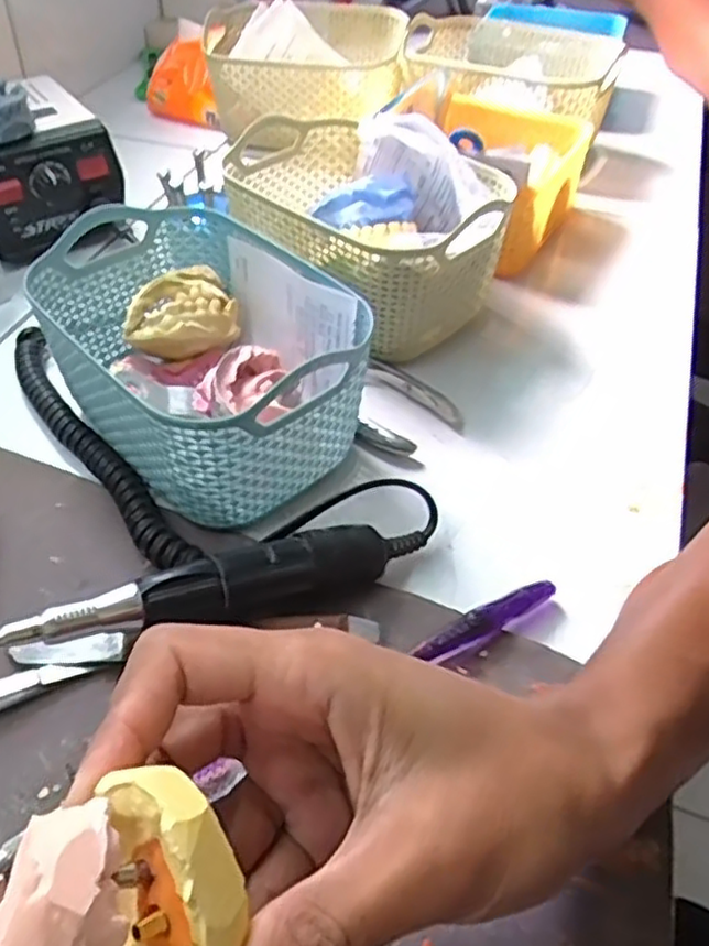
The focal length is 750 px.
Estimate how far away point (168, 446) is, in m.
0.345
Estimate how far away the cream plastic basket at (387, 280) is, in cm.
47.7
